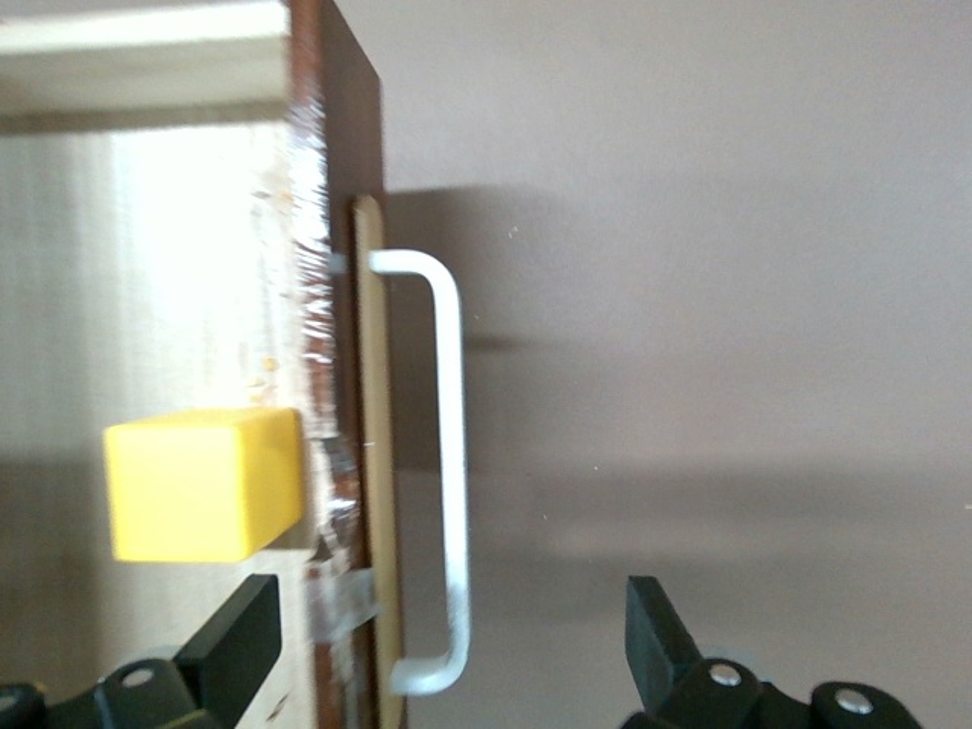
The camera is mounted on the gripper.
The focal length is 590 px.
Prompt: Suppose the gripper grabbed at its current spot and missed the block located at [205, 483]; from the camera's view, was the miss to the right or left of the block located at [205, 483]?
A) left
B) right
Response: B) right

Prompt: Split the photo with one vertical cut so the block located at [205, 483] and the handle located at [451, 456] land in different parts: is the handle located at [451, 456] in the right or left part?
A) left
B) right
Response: B) right

